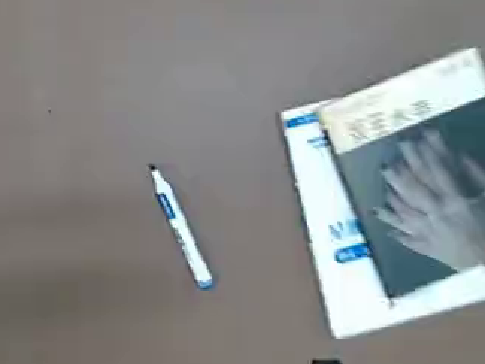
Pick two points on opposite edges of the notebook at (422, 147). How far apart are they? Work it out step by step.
Real span ~ 20.8 cm
Opposite edges: (396, 77), (467, 269)
Apparent span = sqrt((467 - 396)**2 + (269 - 77)**2) = 205 px
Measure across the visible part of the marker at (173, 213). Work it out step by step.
Real span ~ 13.9 cm
Opposite edges: (151, 164), (208, 288)
Apparent span = sqrt((208 - 151)**2 + (288 - 164)**2) = 136 px
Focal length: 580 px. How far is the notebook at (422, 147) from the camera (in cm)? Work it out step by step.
Distance from the camera = focal length * real span / apparent span = 580 * 20.8 / 205 = 58.8 cm
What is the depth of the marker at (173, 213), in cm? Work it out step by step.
Distance from the camera = focal length * real span / apparent span = 580 * 13.9 / 136 = 59.3 cm
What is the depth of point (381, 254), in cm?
57.9
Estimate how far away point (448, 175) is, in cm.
57.2
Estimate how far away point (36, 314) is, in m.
0.583
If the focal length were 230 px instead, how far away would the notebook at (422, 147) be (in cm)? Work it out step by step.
Distance from the camera = focal length * real span / apparent span = 230 * 20.8 / 205 = 23.3 cm
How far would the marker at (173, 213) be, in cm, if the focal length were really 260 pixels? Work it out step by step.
Distance from the camera = focal length * real span / apparent span = 260 * 13.9 / 136 = 26.6 cm
